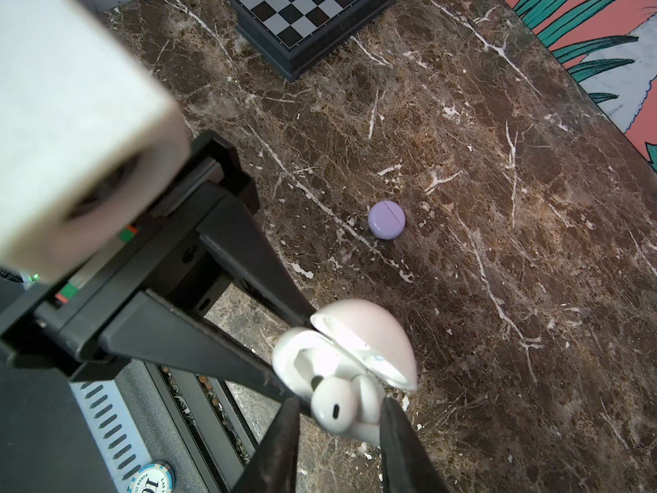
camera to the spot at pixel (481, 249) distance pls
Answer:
approximately 15.0 in
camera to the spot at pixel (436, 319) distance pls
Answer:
approximately 13.8 in
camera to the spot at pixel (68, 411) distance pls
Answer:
approximately 11.6 in
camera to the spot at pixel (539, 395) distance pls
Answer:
approximately 13.2 in
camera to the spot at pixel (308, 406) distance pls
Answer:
approximately 3.9 in
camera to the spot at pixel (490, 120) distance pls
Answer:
approximately 17.3 in
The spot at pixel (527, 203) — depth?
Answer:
approximately 16.0 in
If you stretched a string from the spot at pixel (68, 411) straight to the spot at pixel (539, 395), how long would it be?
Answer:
approximately 21.4 in
